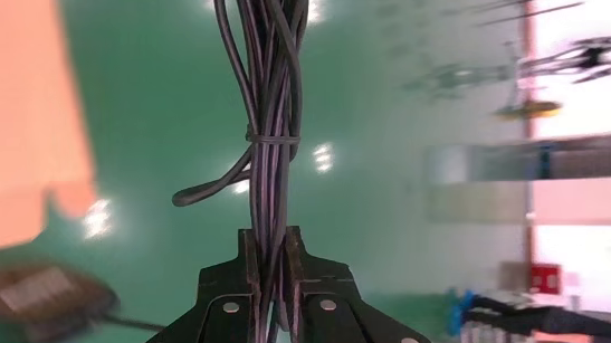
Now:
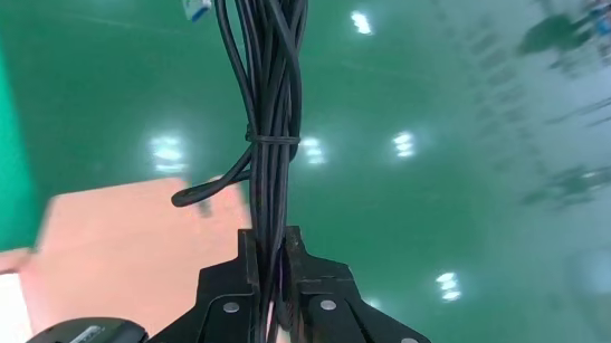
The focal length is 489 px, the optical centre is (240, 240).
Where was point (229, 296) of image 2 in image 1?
on the gripper
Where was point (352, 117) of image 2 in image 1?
out of view
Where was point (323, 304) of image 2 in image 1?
on the gripper
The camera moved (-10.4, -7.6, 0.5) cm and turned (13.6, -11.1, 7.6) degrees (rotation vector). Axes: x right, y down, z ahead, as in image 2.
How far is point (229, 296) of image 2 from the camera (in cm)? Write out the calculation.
Same point in image 1: it moves with the camera, so can't triangulate
Depth by eye ≈ 12.1 cm
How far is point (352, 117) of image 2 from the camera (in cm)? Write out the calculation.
Same point in image 1: out of view, so can't triangulate
Depth by eye ≈ 70.1 cm
